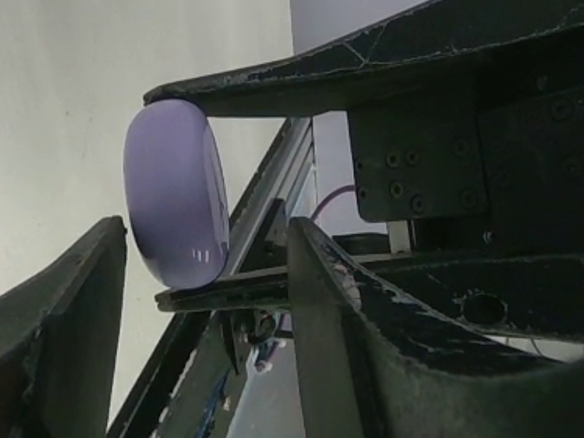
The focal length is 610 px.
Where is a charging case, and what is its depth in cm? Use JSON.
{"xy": [170, 187], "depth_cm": 13.9}
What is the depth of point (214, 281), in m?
0.16
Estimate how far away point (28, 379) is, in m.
0.06
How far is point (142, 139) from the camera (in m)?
0.14
